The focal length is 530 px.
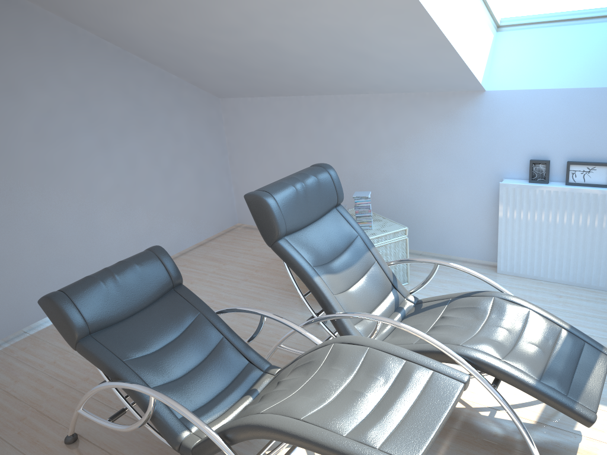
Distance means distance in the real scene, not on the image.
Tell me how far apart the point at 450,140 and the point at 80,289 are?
10.3 ft

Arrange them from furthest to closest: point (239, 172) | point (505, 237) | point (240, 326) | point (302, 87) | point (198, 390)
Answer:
point (239, 172)
point (302, 87)
point (505, 237)
point (240, 326)
point (198, 390)

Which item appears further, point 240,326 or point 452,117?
point 452,117

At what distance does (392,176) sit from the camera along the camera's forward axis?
16.0 ft

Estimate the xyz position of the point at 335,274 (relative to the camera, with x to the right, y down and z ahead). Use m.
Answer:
(0.19, 0.27, 3.10)

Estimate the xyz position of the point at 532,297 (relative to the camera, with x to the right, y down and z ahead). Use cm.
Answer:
(175, 54, 402)

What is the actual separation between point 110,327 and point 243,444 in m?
0.95

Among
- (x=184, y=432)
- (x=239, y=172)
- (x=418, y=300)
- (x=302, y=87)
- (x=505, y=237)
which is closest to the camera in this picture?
(x=184, y=432)

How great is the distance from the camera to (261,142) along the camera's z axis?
5643mm

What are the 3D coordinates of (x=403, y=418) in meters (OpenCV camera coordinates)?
(0.37, 0.71, 1.95)

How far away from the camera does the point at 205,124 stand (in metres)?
5.65

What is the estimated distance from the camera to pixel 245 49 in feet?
13.8

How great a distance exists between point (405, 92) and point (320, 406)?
319cm

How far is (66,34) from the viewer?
4288mm

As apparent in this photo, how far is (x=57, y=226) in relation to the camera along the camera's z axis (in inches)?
174

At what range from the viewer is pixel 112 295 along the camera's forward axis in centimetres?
281

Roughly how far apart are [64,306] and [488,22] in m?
3.52

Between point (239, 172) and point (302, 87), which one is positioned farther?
point (239, 172)

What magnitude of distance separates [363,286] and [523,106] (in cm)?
200

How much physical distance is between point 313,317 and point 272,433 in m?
1.15

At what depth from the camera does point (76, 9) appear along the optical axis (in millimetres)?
4015

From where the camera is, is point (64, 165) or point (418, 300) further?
point (64, 165)

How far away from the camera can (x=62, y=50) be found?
4277mm
